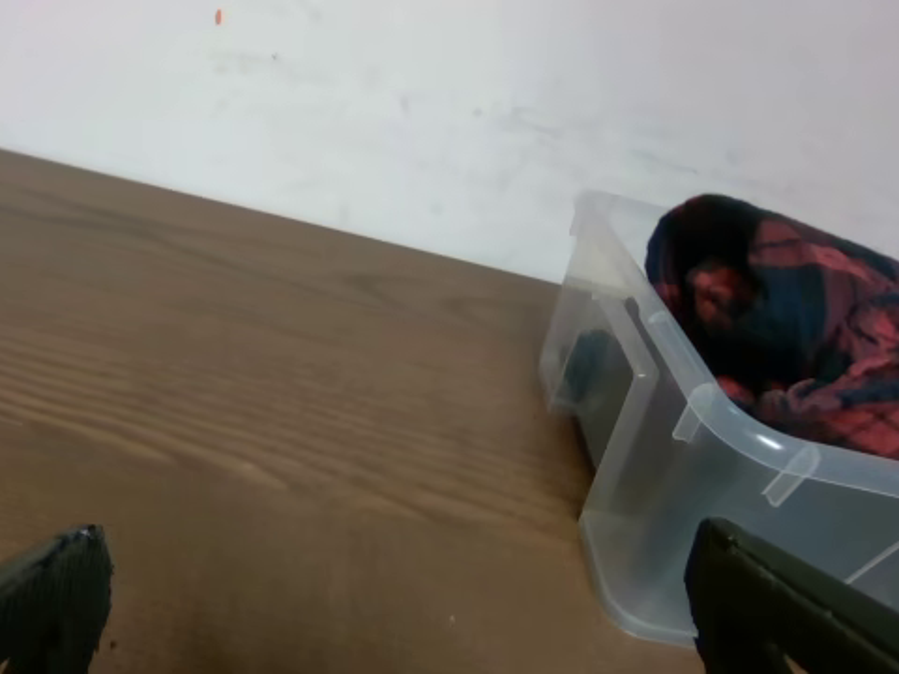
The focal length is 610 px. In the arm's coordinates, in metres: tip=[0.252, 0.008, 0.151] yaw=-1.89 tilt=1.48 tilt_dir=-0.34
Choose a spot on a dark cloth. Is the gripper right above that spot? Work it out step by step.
Dark cloth: at (834, 339)
Where the gripper would land: below the image
Error right in the image ≈ 0.183 m
Error up in the image ≈ 0.138 m
Image right, in the arm's axes = (cos(yaw), sin(yaw)) = (cos(-1.89), sin(-1.89)) = (-0.314, -0.949)
Image up, in the arm's axes = (-sin(yaw), cos(yaw)) = (0.949, -0.314)
Move = error right × image right + error up × image up = 0.183 × (-0.314, -0.949) + 0.138 × (0.949, -0.314) = (0.073, -0.217) m
Target = tip + move = (0.252, 0.008) + (0.073, -0.217) = (0.325, -0.209) m
Distance to move = √(0.073² + (-0.217)²) = 0.229 m
Lined up (within 0.02 m)? 0.229 ≥ 0.02, so no
